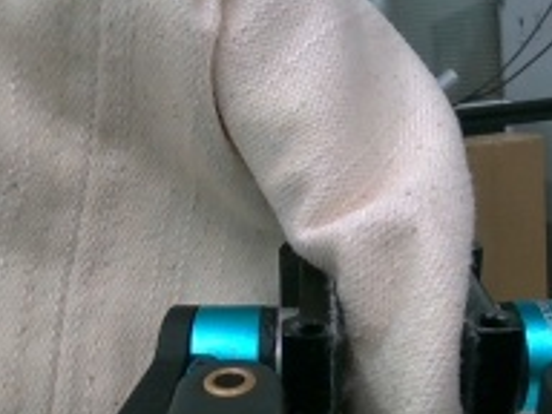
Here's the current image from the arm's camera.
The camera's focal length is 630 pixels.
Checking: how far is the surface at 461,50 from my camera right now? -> Around 9.4ft.
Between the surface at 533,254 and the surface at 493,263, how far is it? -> Best guess: 0.4ft.
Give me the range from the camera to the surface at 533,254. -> 5.9ft from the camera.
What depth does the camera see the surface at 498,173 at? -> Its depth is about 5.9ft.
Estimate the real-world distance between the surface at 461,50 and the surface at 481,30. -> Around 0.4ft.
